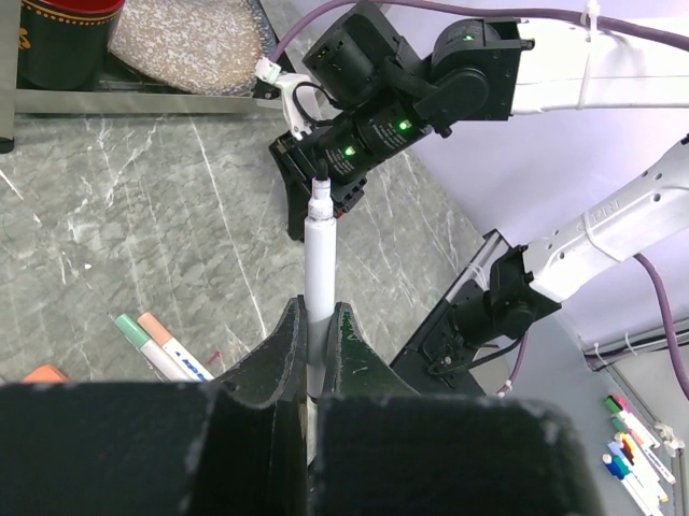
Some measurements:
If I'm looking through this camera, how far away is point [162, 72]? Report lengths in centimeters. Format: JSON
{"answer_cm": 45.8}
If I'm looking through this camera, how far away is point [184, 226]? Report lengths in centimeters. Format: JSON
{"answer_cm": 42.2}
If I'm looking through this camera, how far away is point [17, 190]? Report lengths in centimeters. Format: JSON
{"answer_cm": 34.7}
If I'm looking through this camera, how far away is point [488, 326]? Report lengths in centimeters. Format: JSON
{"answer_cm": 53.9}
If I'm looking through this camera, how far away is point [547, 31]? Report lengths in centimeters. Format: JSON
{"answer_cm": 31.3}
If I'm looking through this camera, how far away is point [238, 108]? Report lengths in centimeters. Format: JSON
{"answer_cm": 51.9}
